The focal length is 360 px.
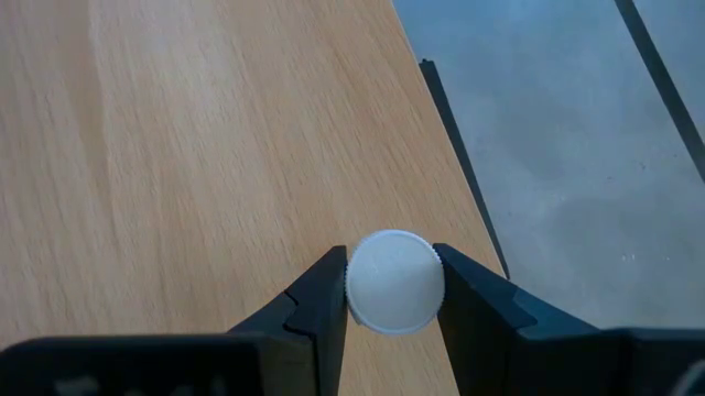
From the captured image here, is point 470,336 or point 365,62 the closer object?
point 470,336

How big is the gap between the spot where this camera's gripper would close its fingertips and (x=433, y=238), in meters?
0.048

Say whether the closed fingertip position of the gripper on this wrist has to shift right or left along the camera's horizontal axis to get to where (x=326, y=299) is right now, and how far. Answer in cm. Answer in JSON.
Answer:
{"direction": "left", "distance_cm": 1.7}

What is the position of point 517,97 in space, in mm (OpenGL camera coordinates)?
(508, 325, -1142)

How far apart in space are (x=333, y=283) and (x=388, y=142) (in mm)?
90

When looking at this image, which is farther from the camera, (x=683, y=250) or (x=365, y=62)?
(x=683, y=250)

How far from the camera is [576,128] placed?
45.50 inches

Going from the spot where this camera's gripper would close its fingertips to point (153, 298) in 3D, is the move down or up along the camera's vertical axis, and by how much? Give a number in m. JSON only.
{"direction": "down", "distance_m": 0.021}

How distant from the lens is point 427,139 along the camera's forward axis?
157 mm

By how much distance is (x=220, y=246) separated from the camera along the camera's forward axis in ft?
0.470

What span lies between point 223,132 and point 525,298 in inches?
5.06

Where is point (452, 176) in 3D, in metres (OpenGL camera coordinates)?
(0.041, 0.010, -0.157)

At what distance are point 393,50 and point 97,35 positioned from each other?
12.6 centimetres

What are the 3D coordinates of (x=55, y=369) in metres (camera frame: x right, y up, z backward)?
(-0.031, -0.017, -0.036)

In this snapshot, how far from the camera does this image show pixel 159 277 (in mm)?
139

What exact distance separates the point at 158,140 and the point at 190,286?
61 millimetres

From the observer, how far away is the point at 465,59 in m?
1.134

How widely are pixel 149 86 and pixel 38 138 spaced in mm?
47

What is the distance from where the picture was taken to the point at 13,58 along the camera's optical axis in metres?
0.143

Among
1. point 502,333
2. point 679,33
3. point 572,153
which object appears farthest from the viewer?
point 679,33

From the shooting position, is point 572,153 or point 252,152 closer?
point 252,152

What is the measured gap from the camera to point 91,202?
0.140 metres

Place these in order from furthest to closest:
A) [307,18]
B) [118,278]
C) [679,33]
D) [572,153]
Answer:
[679,33]
[572,153]
[307,18]
[118,278]

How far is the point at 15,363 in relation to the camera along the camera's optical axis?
0.035 metres

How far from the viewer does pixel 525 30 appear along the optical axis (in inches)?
46.18

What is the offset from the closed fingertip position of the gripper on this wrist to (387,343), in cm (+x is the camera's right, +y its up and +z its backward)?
(0.1, -4.1, -3.6)

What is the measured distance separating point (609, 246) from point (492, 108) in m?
0.573
